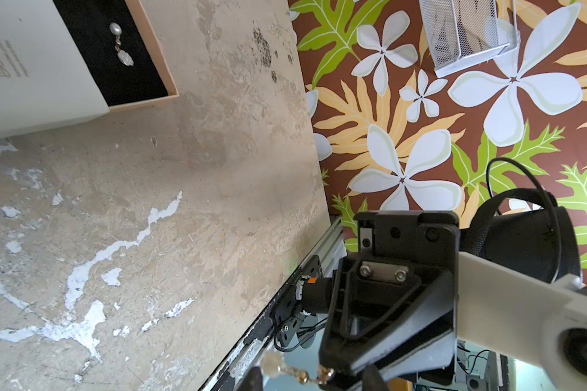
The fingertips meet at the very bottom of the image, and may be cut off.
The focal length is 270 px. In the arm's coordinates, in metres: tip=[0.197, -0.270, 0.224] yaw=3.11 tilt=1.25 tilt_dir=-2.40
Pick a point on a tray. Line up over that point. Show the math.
Tray: pixel (128, 87)
Going straight down, the gripper lands at: (28, 345)
Gap right in the image ≈ 0.016 m
Gap up in the image ≈ 0.196 m
Image right, in the arm's axes = (cos(yaw), sin(yaw)) = (cos(3.11), sin(3.11)) = (-1.000, 0.032)
Image up, in the arm's axes = (-sin(yaw), cos(yaw)) = (-0.032, -1.000)
Move = gap right × image right + gap up × image up = 0.016 × (-1.000, 0.032) + 0.196 × (-0.032, -1.000) = (-0.022, -0.195) m
New position = tip + move = (0.197, -0.270) + (-0.022, -0.195) = (0.175, -0.465) m
Distance to move = √((-0.022)² + (-0.195)²) = 0.196 m
Lined up before the move (within 0.02 m)? 0.196 ≥ 0.02, so no
